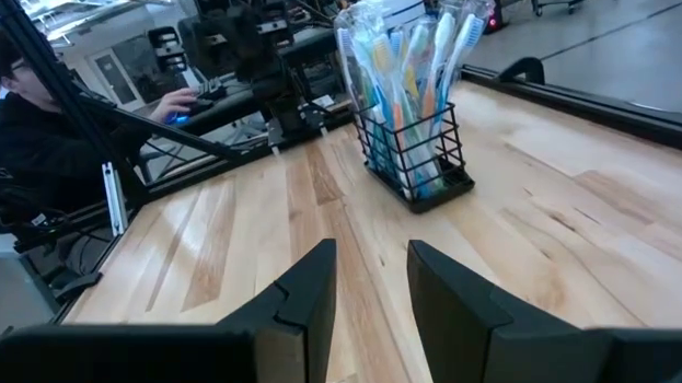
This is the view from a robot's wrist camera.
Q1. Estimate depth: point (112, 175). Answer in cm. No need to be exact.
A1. 68 cm or so.

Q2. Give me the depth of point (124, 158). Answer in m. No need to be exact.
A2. Roughly 0.70 m from the viewpoint.

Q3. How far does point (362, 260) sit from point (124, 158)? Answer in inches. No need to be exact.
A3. 23 in or so.

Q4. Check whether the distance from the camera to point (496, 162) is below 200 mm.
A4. Nope

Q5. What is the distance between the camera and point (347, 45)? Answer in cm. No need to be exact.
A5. Around 41 cm.

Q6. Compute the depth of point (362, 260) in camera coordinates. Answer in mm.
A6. It's about 364 mm away.

